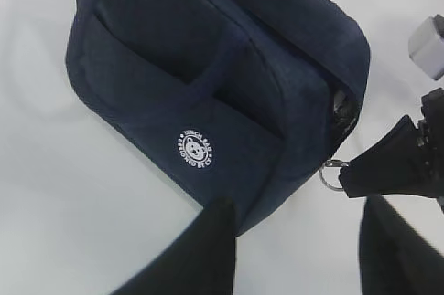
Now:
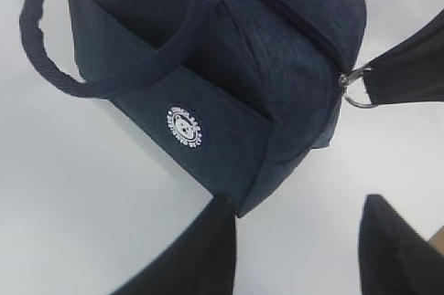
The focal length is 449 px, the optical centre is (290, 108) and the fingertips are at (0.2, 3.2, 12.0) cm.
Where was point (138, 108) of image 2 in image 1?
[146, 132]
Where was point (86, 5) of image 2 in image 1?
[104, 41]
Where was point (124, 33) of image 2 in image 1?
[145, 66]
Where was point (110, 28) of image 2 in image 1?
[129, 62]
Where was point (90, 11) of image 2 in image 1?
[108, 47]
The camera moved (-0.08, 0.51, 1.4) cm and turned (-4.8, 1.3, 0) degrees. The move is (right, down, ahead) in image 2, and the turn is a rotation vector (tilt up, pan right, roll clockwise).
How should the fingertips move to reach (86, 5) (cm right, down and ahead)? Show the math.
Same point in image 1: (104, 41)
Lens distortion: small
Without the rotation = (104, 41) rotated by (4.8, -1.3, 0) degrees = (89, 1)
Disparity in y = 1 − 5 = -4 px, too small to triangulate
Estimated depth ≈ 31.8 cm
Right of the camera = (x − centre x) × depth ÷ focal length = (86 − 290) × 31.8 ÷ 449 = -14.4 cm
Down from the camera = (y − centre y) × depth ÷ focal length = (5 − 108) × 31.8 ÷ 449 = -7.3 cm
From the fingertips = (right, down, depth) − fingertips = (-14.4, -7.3, 31.8) − (0.2, 3.2, 12.0) = (-14.6, -10.5, 19.8) cm
If I closed now, would that point be between the fingertips? no
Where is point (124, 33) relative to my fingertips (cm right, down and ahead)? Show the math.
Same point in image 1: (145, 66)
Lens distortion: small
Without the rotation = (145, 66) rotated by (4.8, -1.3, 0) degrees = (132, 27)
Disparity in x = 132 − 124 = 8 px, too small to triangulate
Estimated depth ≈ 30.4 cm
Right of the camera ≈ -11.1 cm
Down from the camera ≈ -5.0 cm
From the fingertips = (right, down, depth) − fingertips = (-11.1, -5.0, 30.4) − (0.2, 3.2, 12.0) = (-11.3, -8.2, 18.4) cm
If I closed now, would that point be between the fingertips? no
